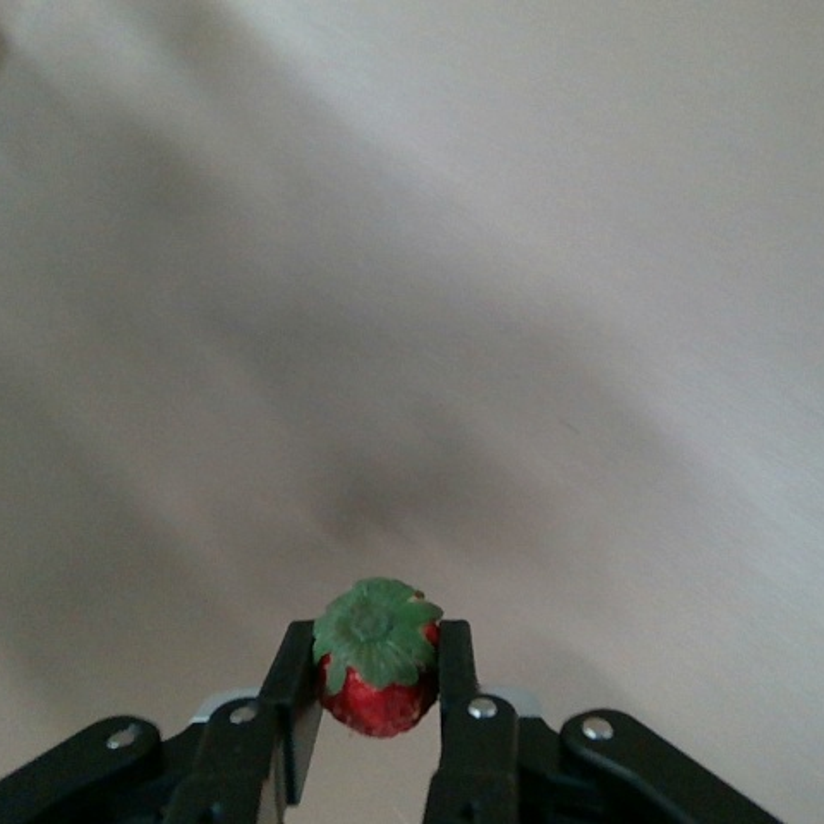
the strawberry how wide around 2.6 centimeters
